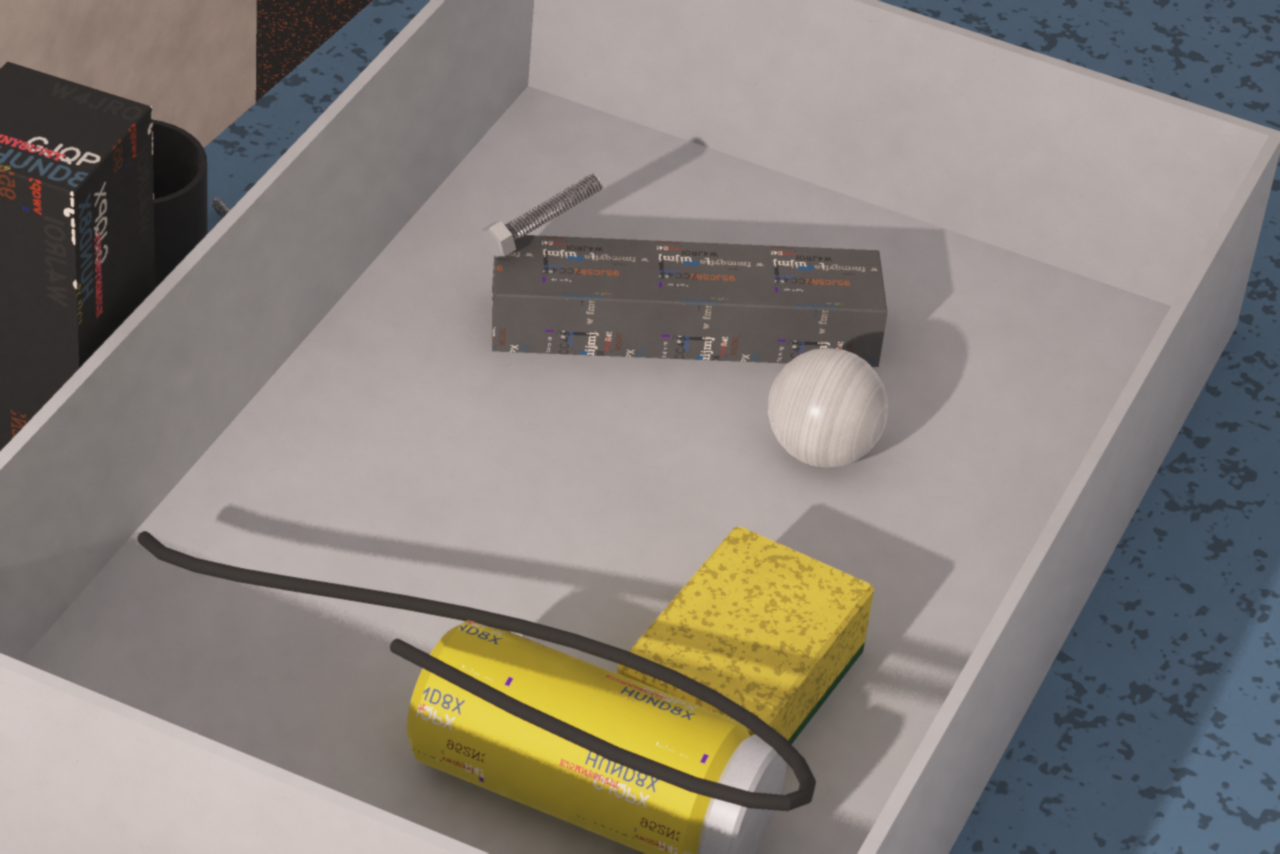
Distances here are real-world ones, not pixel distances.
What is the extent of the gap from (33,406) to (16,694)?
0.208m

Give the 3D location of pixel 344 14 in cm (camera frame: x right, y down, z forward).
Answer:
(-27.7, -38.7, 327.3)

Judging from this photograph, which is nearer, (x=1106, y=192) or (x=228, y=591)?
(x=228, y=591)

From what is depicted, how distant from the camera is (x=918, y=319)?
172.8 centimetres

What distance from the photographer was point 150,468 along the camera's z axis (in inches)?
61.47

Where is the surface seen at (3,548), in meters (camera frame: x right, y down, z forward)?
(-0.264, 0.050, 1.449)

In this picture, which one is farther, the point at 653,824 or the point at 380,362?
the point at 380,362

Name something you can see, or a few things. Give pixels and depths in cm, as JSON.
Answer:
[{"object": "jar", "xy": [580, 775], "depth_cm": 141.6}]

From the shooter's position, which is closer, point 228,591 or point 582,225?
point 228,591

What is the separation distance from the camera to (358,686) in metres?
1.508

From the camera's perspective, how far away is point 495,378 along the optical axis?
1.669 meters

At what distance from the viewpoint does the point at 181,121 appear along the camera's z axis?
242.0 centimetres

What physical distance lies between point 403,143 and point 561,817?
0.415 metres

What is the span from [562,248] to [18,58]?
634 mm

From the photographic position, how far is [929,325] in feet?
5.660

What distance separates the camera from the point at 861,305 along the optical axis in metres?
1.676

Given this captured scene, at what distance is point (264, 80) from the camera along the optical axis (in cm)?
318.4

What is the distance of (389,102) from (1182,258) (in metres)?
0.400
